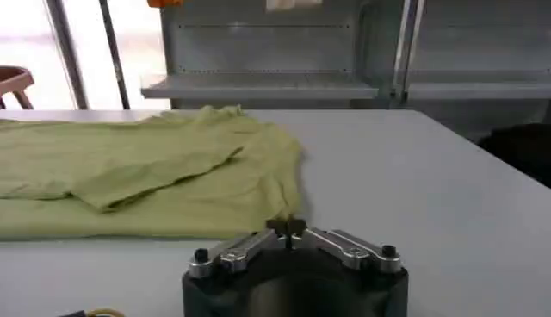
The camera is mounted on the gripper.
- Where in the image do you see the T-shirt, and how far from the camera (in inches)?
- (129,173), 12 inches
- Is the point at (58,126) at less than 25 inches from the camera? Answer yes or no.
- yes
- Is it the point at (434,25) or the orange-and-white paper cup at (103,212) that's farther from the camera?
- I can't tell, because I don't see any orange-and-white paper cup.
